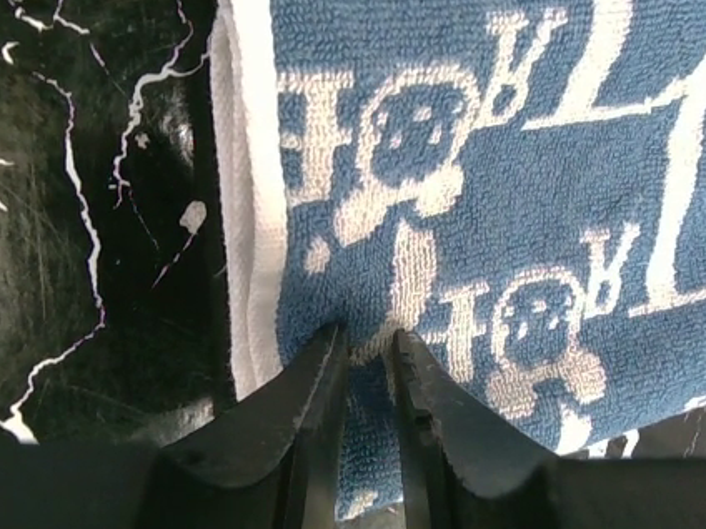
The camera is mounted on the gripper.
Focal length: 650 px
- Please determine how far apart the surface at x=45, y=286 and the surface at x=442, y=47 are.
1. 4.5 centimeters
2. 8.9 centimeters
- 2
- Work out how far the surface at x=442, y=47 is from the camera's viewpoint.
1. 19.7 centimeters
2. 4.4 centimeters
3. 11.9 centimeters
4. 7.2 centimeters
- 3
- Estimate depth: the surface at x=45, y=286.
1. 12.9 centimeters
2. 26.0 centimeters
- 1
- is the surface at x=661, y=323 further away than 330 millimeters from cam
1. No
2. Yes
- 1
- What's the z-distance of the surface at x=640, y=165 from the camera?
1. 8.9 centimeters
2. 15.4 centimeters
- 2
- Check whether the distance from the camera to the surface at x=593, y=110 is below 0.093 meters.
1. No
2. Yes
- 1
